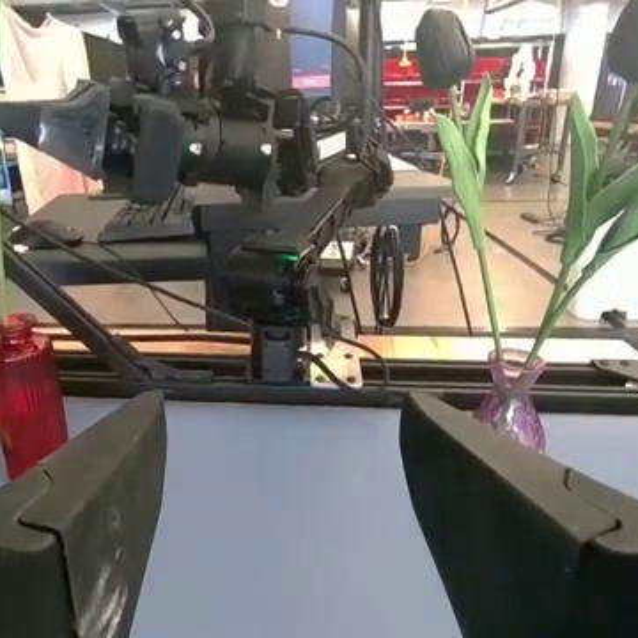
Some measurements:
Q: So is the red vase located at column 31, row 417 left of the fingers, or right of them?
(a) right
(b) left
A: (b)
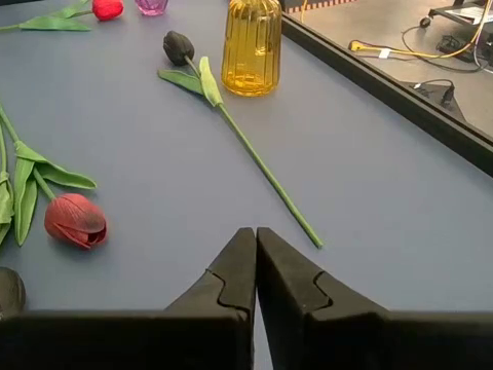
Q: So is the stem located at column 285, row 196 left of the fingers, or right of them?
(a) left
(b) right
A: (b)
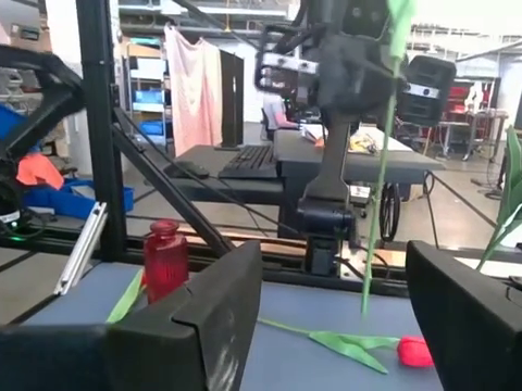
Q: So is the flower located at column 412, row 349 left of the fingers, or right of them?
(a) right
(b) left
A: (a)
